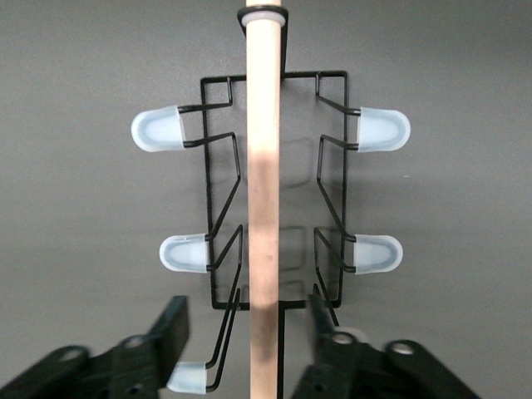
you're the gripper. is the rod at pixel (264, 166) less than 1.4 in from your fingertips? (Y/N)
N
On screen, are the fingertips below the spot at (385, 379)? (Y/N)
N
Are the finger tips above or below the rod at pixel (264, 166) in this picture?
below
